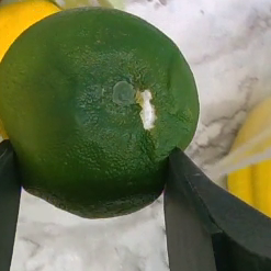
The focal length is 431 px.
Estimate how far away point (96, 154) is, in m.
0.13
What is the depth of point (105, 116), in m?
0.13
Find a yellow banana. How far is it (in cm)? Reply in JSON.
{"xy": [270, 154], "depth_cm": 37.8}
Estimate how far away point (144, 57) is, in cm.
13.5
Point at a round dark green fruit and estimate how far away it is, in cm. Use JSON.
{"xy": [95, 110], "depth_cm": 12.7}
